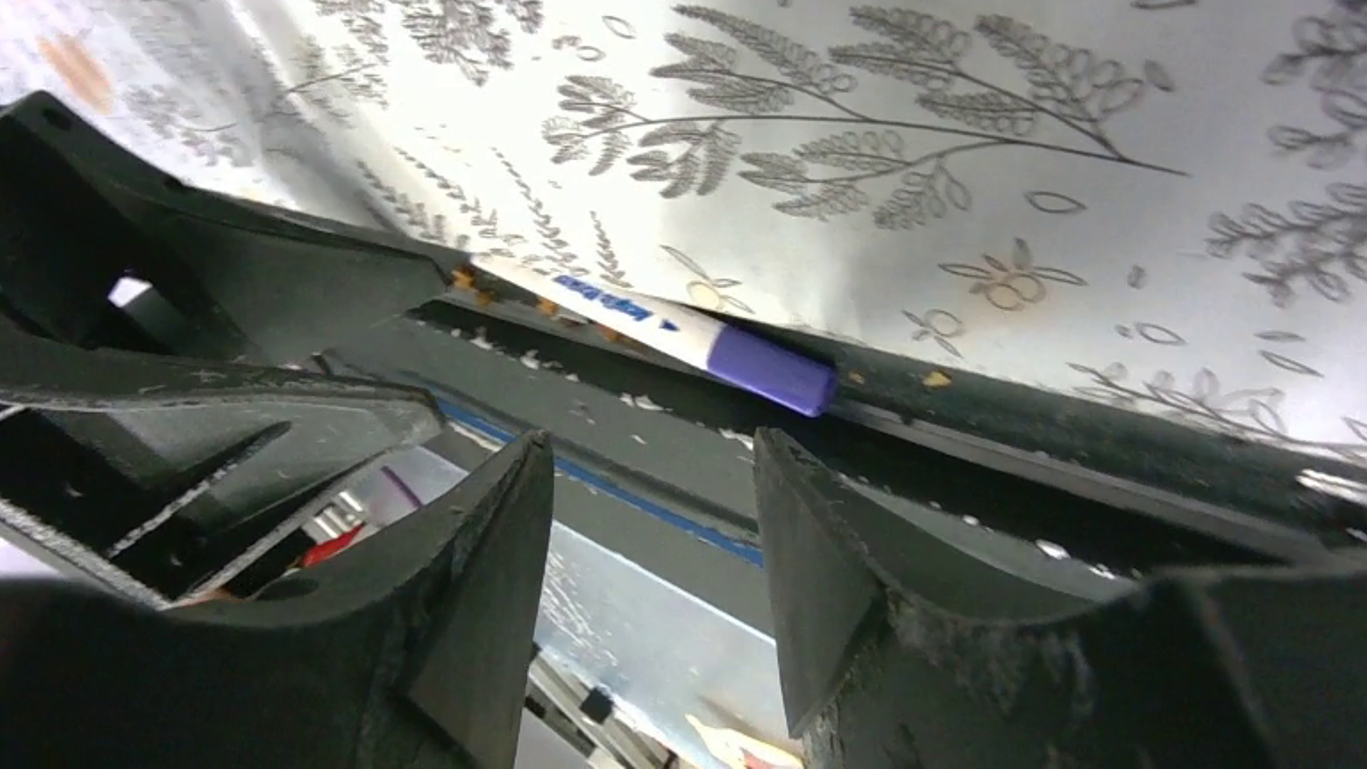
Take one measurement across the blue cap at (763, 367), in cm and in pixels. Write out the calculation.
Actual span ≈ 3.2 cm
Opposite edges: (712, 346), (831, 397)
Span in pixels = √((831 − 712)² + (397 − 346)²) = 129 px
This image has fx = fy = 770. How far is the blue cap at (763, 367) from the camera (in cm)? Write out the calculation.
Depth = focal length × actual span ÷ span in pixels = 770 × 3.2 ÷ 129 = 19.1 cm
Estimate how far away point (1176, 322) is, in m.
0.099
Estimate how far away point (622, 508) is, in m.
0.281
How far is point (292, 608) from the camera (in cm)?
6.3
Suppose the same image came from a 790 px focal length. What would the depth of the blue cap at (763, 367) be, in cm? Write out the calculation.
Depth = focal length × actual span ÷ span in pixels = 790 × 3.2 ÷ 129 = 19.6 cm
